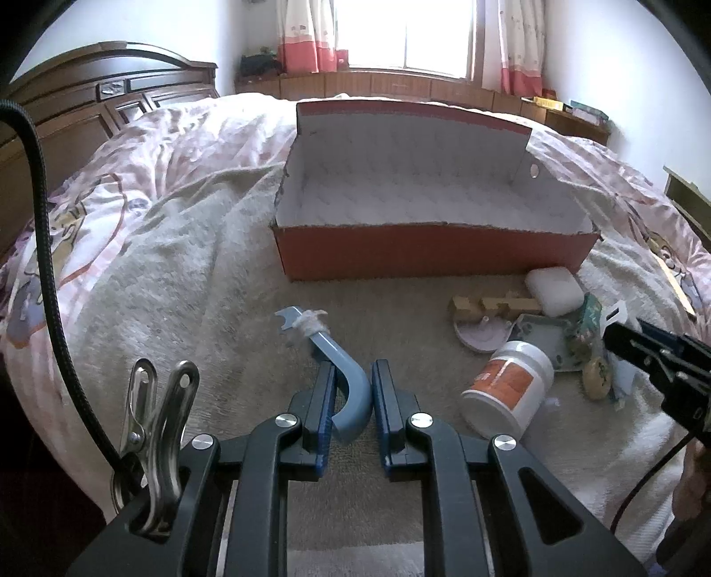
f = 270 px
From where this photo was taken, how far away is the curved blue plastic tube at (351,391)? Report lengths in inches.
4.0

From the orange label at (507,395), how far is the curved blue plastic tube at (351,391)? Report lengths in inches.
2.8

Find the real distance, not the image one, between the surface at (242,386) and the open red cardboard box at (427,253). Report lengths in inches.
5.7

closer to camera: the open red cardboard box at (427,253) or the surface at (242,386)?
surface at (242,386)

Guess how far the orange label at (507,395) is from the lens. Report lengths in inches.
4.2

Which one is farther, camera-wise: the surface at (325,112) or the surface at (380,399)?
surface at (325,112)

